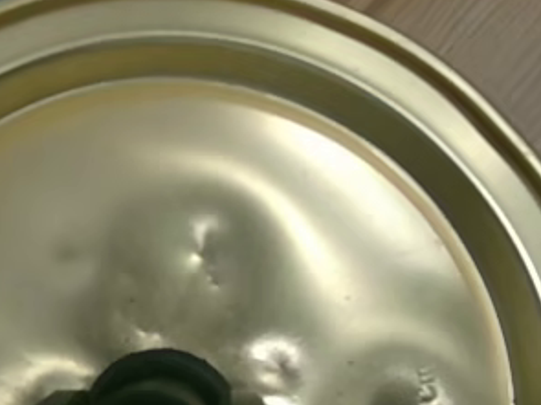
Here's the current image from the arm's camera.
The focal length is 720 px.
[request] The spot at x=538, y=328 is it farther from camera than the spot at x=129, y=391?
[reply] yes
[request] the depth at the spot at x=294, y=389? [metres]
[reply] 0.143
[request] Find the depth of the spot at x=180, y=246. [metres]
[reply] 0.144
[request] How much is the distance from the spot at x=503, y=262 to the spot at x=72, y=26? [metres]
[reply] 0.096
[request] How far from the camera would you say the spot at x=160, y=21 is? [metres]
[reply] 0.139
